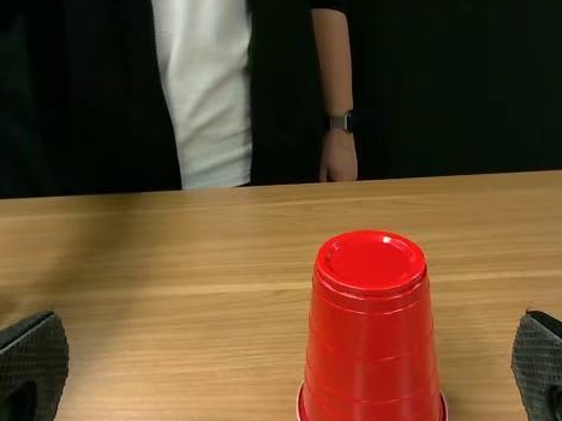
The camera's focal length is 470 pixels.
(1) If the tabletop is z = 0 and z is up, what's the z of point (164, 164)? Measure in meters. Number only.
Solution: 0.031
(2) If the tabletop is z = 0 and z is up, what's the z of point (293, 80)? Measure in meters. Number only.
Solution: 0.133
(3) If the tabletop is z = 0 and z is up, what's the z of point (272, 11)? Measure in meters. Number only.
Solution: 0.227
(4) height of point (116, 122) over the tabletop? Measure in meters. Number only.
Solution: 0.099
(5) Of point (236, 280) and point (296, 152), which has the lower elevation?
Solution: point (236, 280)
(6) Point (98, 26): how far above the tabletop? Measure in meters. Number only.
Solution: 0.228
